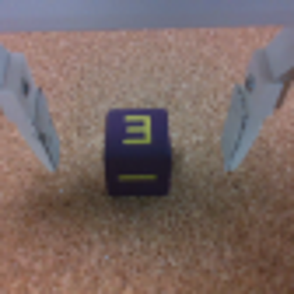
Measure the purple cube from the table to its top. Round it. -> As it sits, the purple cube is 4 cm tall.
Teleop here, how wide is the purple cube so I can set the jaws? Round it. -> A grasp on the purple cube requires a jaw opening of about 3 cm.
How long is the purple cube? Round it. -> The estimate for the length of the purple cube is 5 cm.
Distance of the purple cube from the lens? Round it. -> The photo places the purple cube at a depth of 18 cm.
